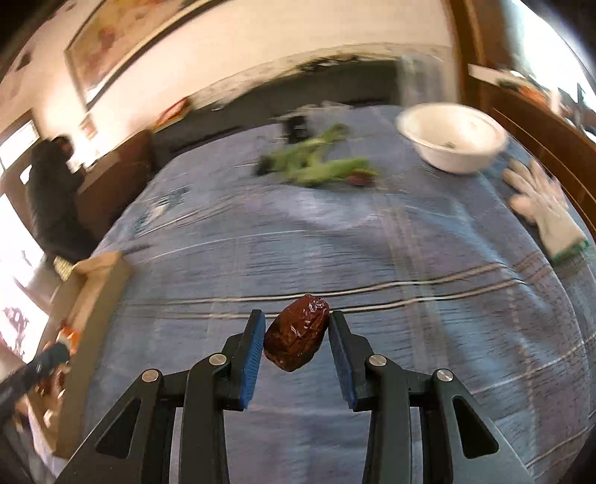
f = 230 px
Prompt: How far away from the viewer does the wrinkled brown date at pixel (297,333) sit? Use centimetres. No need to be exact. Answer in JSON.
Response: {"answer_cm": 11}

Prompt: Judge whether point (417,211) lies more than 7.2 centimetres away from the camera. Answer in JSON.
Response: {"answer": true}

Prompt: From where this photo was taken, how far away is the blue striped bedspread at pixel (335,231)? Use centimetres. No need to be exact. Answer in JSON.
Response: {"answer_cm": 21}

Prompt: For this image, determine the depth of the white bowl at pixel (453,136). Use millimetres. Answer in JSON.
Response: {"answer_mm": 244}

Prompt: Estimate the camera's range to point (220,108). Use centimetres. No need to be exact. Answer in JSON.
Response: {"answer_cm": 111}

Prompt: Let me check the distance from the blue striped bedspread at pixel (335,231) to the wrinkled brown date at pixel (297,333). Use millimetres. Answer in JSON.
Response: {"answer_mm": 127}

